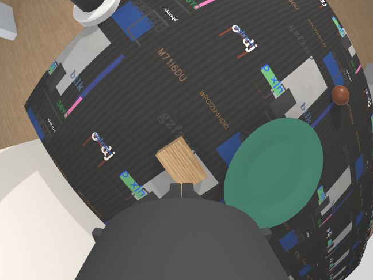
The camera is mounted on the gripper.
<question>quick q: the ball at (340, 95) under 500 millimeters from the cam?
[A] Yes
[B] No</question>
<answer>[A] Yes</answer>
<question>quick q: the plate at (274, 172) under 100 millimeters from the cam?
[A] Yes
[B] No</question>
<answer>[B] No</answer>
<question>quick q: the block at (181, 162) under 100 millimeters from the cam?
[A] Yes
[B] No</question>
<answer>[B] No</answer>
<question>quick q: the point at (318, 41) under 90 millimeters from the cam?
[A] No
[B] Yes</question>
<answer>[A] No</answer>
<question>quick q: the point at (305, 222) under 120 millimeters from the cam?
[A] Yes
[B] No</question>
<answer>[B] No</answer>
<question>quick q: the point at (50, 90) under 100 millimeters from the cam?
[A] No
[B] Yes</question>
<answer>[A] No</answer>
